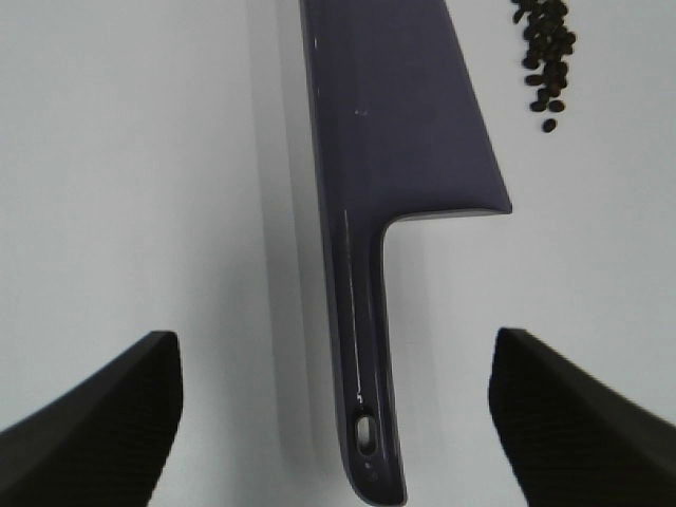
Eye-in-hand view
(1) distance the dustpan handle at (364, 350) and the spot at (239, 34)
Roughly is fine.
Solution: Approximately 193 mm
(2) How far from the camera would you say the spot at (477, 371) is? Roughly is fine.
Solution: Approximately 298 mm
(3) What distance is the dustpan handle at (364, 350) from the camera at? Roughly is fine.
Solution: Approximately 283 mm
